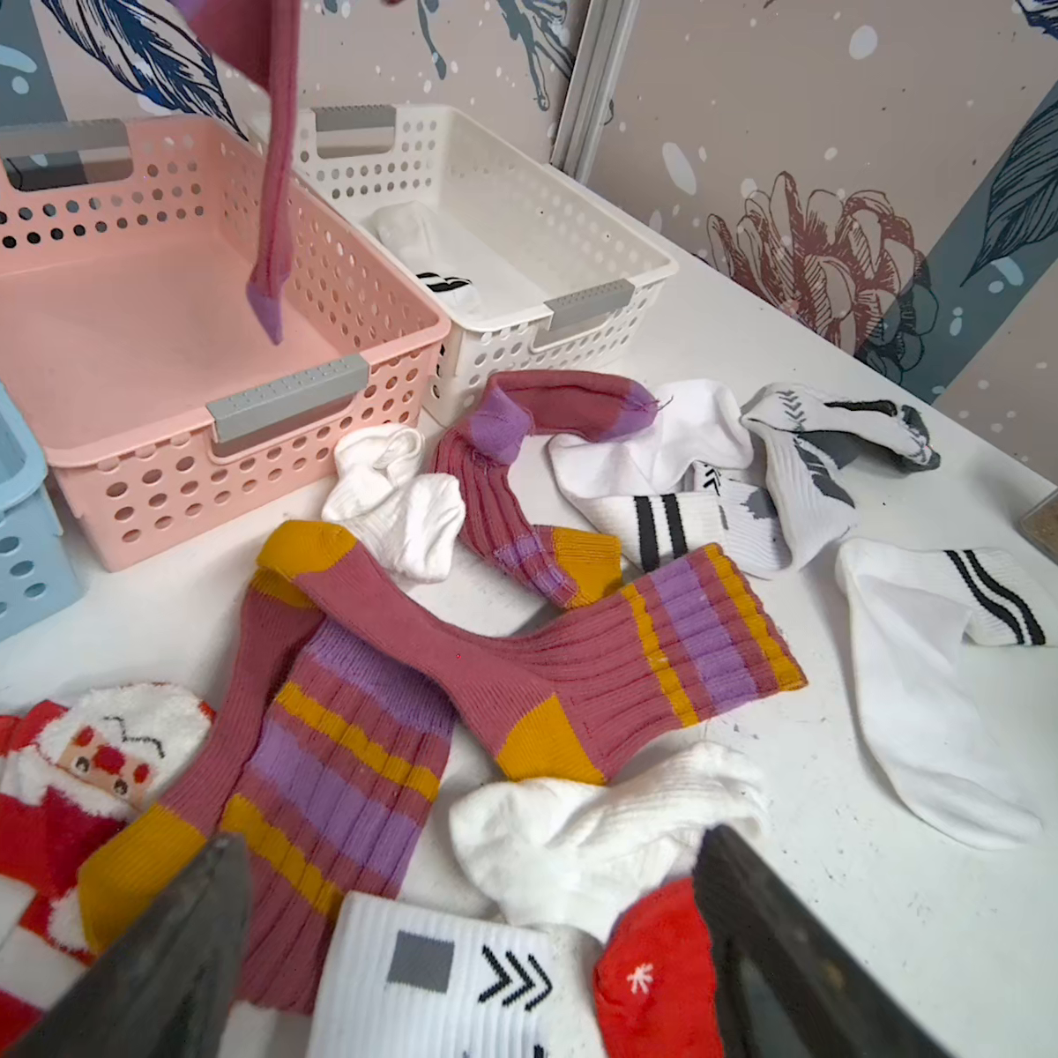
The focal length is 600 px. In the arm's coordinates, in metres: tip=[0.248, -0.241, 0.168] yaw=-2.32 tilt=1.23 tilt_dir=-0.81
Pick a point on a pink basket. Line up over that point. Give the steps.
Pink basket: pixel (248, 420)
Going straight down, the gripper lands at: (386, 988)
Offset right in the picture ≈ -0.083 m
Offset up in the picture ≈ 0.181 m
Picture right, in the arm's axes = (cos(yaw), sin(yaw)) = (cos(-2.32), sin(-2.32)) = (-0.681, -0.732)
Picture up, in the arm's axes = (-sin(yaw), cos(yaw)) = (0.732, -0.681)
Move = offset right × picture right + offset up × picture up = -0.083 × (-0.681, -0.732) + 0.181 × (0.732, -0.681) = (0.189, -0.063) m
New position = tip + move = (0.248, -0.241) + (0.189, -0.063) = (0.437, -0.304) m
Distance to move = √(0.189² + (-0.063)²) = 0.199 m
Lined up already (within 0.02 m)? 0.199 ≥ 0.02, so no
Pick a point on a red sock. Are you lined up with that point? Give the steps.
Red sock: pixel (565, 563)
Going straight down, the gripper lands at: (386, 988)
Offset right in the picture ≈ 0.082 m
Offset up in the picture ≈ 0.176 m
Picture right, in the arm's axes = (cos(yaw), sin(yaw)) = (cos(-2.32), sin(-2.32)) = (-0.681, -0.732)
Picture up, in the arm's axes = (-sin(yaw), cos(yaw)) = (0.732, -0.681)
Move = offset right × picture right + offset up × picture up = 0.082 × (-0.681, -0.732) + 0.176 × (0.732, -0.681) = (0.073, -0.180) m
New position = tip + move = (0.248, -0.241) + (0.073, -0.180) = (0.321, -0.421) m
Distance to move = √(0.073² + (-0.180)²) = 0.194 m
Lined up (within 0.02 m)? 0.194 ≥ 0.02, so no
